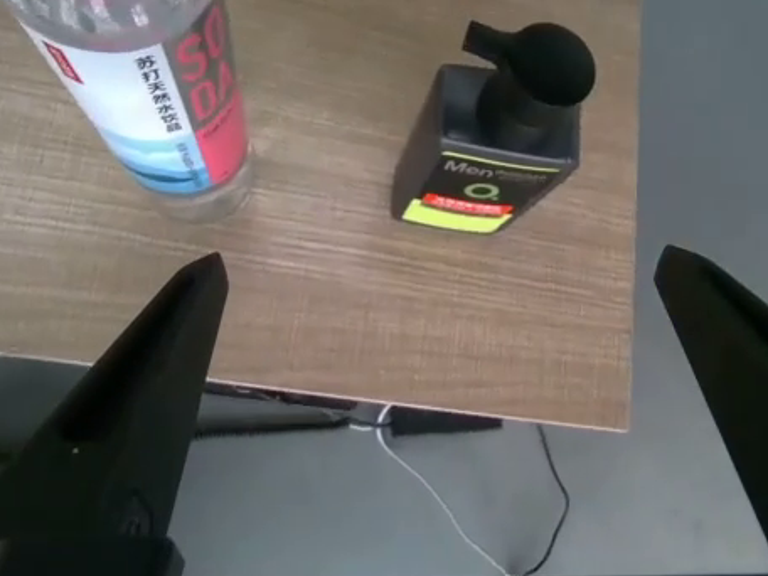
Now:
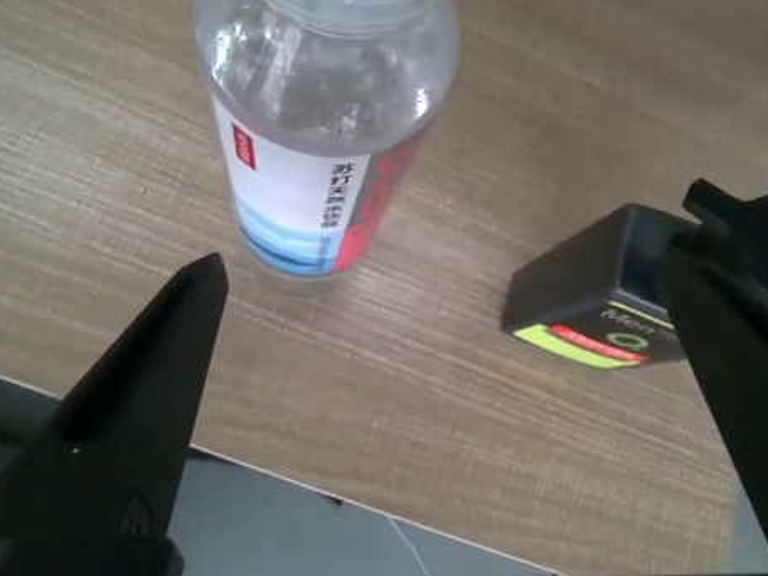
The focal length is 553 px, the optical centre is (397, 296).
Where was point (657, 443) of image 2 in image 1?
[553, 289]
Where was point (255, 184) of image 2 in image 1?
[92, 100]
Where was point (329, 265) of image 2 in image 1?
[204, 178]
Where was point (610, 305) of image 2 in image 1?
[446, 156]
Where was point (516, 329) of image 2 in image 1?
[402, 212]
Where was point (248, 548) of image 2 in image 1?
[265, 509]
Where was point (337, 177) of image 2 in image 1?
[146, 72]
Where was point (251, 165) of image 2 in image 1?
[78, 80]
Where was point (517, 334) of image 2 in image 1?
[405, 217]
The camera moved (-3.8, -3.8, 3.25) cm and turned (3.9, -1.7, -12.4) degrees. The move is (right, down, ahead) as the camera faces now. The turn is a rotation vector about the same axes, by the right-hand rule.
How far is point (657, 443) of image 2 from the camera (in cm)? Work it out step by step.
Same point in image 1: (553, 289)
Lens distortion: small
Corrected for the turn = (553, 289) rotated by (-3.9, 1.7, 12.4) degrees = (565, 362)
Shift in x = 565 − 657 = -92 px
Pixels from centre = 565 − 397 = 168 px
Depth = (focal length × move right − pixels from centre × move ahead) ÷ shift = (553 × (-3.8) − 168 × 3.25) ÷ (-92) = (-2101.4 − 546) ÷ (-92) = -2647.4 ÷ (-92) = 28.8 cm
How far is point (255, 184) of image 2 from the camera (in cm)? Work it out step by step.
Same point in image 1: (92, 100)
Lens distortion: small
Corrected for the turn = (92, 100) rotated by (-3.9, 1.7, 12.4) degrees = (163, 87)
Shift in y = 87 − 184 = -97 px
Pixels from centre = 87 − 296 = -209 px
Depth = (focal length × move down − pixels from centre × move ahead) ÷ shift = (553 × (-3.8) − (-209) × 3.25) ÷ (-97) = (-2101.4 − (-679.25)) ÷ (-97) = -1422.15 ÷ (-97) = 14.7 cm
